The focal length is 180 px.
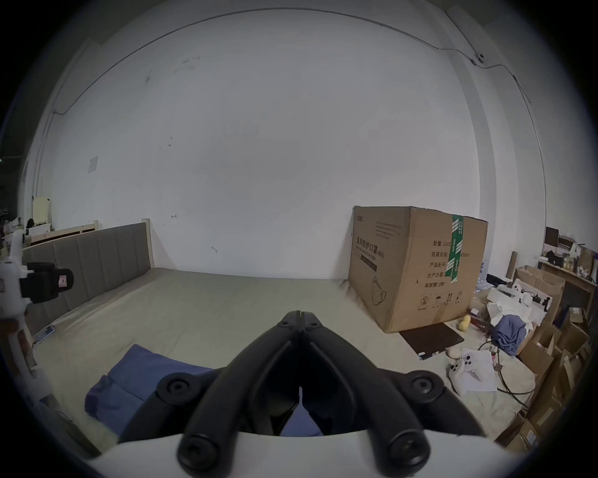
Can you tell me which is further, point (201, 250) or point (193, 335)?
point (201, 250)

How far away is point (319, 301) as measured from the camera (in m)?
0.849

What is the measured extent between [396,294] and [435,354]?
0.284 metres

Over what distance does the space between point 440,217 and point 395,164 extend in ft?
2.359

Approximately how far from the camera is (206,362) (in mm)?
398

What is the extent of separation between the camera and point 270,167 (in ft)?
3.419

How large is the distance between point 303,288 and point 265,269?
30.3cm

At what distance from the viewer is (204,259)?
1.124 m

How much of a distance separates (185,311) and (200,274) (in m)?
0.489

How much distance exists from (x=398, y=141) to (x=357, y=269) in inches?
37.43

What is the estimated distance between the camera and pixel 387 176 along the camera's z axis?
1.068m

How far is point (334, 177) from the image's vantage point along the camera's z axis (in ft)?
3.494

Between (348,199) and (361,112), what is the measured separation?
2.118 ft

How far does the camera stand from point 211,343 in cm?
48.4

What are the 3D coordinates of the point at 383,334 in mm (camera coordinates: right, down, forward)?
(331, 371, 580)

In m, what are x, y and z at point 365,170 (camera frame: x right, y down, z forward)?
(0.441, -0.455, 1.060)

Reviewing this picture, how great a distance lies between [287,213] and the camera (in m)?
1.097

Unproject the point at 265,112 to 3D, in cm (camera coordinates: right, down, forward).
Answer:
(-22.0, -84.3, 96.9)

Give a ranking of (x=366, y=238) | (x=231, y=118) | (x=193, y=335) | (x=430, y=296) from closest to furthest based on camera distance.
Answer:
(x=193, y=335) < (x=430, y=296) < (x=366, y=238) < (x=231, y=118)

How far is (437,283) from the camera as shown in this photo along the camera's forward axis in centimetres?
54.7

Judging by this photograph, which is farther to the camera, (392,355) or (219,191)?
(219,191)

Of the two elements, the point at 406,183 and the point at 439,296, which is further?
the point at 406,183

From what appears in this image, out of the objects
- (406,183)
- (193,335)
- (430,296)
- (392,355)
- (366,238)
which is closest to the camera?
(392,355)
